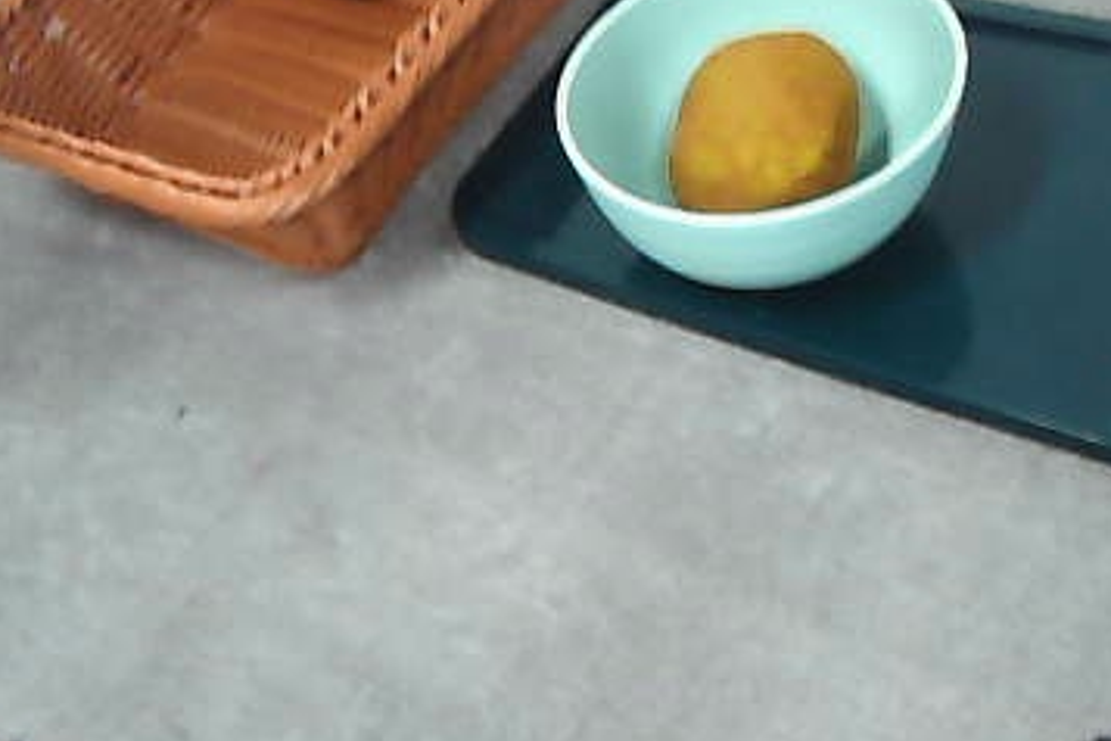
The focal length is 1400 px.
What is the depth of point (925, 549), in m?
0.38
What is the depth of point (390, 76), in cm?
45.3
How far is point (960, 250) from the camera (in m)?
0.43
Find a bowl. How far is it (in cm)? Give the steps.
Pixel: (888, 20)
Opposite edges: (597, 198), (956, 19)
Size in pixels = sqrt((956 - 597)^2 + (198 - 19)^2) = 401 px
True size ≈ 11.5 cm
Depth = focal length * true size / size in pixels = 1400 * 11.5 / 401 = 40.1 cm
